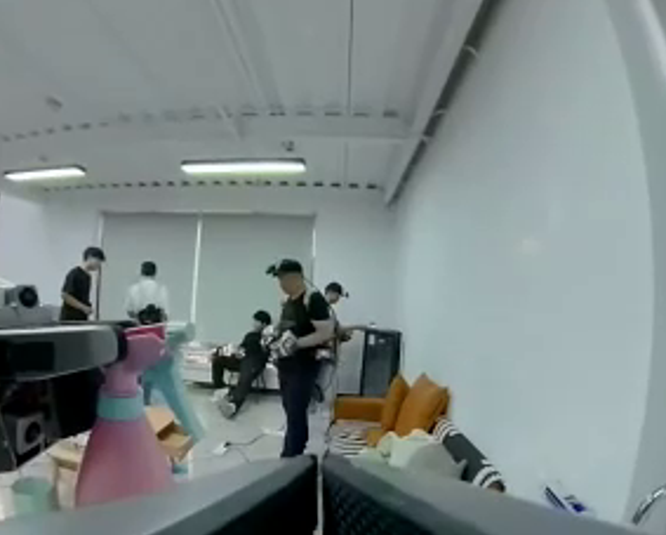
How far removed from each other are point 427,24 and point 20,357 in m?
2.271

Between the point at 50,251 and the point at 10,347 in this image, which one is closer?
the point at 10,347

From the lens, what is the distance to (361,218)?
428.4 centimetres

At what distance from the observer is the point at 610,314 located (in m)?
0.769

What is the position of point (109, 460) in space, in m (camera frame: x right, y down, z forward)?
(-0.148, 0.127, 0.194)

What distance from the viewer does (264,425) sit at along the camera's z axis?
3.254 metres

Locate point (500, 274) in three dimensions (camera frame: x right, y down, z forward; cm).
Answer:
(72.8, 2.7, 147.1)

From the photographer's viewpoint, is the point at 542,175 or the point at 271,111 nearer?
the point at 542,175

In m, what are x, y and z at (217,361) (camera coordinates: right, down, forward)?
(-1.419, 1.156, 4.164)

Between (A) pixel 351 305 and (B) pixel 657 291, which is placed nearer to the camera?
(B) pixel 657 291

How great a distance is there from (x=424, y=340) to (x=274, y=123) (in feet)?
7.088

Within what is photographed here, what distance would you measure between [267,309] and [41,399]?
4.134 meters

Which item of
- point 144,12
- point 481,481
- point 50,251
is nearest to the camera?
point 481,481

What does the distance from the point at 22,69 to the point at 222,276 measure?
297.7 cm

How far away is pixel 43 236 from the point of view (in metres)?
4.158

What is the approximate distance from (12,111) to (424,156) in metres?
3.763

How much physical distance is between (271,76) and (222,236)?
7.716 ft

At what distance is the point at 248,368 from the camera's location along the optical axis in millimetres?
3871

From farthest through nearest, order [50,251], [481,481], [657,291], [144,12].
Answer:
[50,251], [144,12], [481,481], [657,291]

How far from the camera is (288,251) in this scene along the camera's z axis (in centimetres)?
429.1

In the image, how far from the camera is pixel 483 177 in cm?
171.0

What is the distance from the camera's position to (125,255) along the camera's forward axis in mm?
4241

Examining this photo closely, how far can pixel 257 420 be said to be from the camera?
335.0cm
